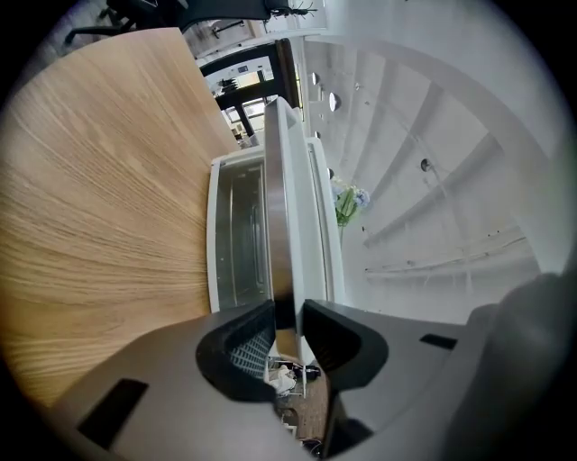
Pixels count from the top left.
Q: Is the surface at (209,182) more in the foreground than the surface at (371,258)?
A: yes
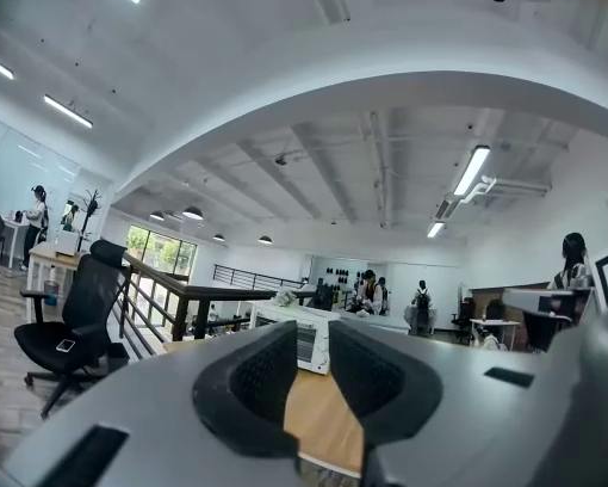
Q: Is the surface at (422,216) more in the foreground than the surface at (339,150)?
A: no
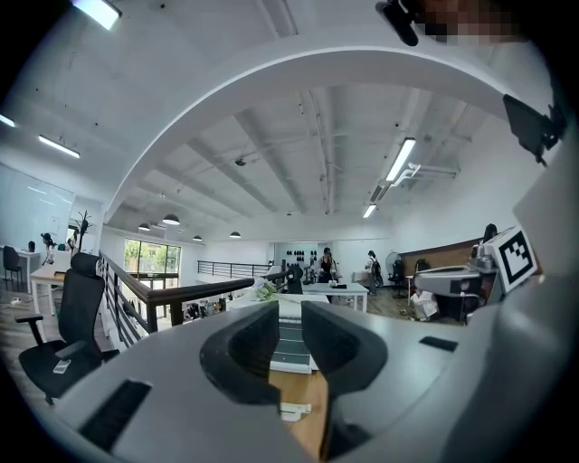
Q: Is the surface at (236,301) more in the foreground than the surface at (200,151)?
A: yes
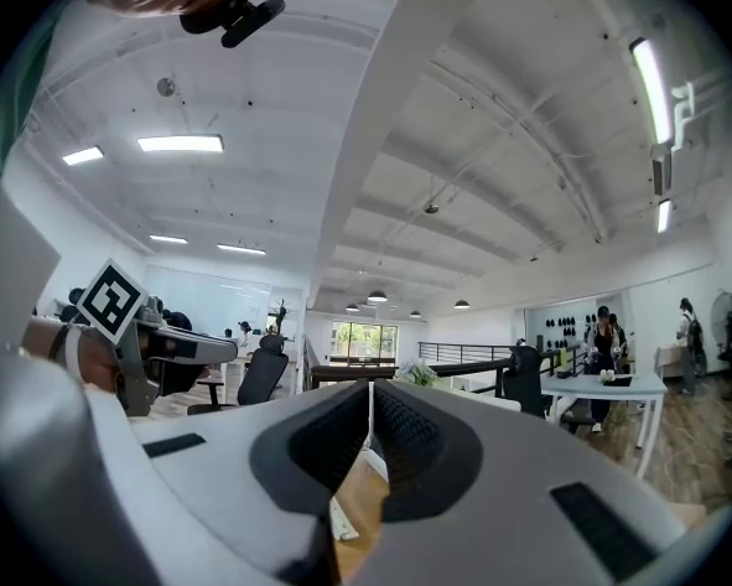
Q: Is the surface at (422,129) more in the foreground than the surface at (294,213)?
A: yes
